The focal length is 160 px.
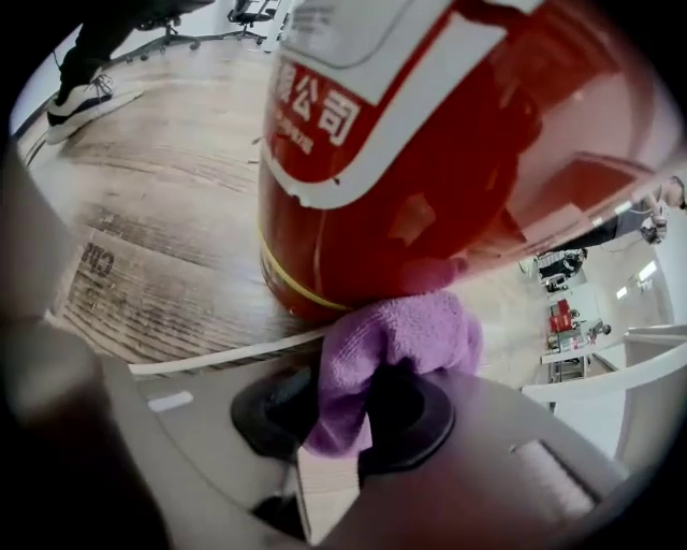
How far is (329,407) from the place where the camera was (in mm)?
78

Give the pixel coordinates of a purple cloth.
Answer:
(404, 338)

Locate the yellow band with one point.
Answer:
[290, 284]

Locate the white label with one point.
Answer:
(362, 73)
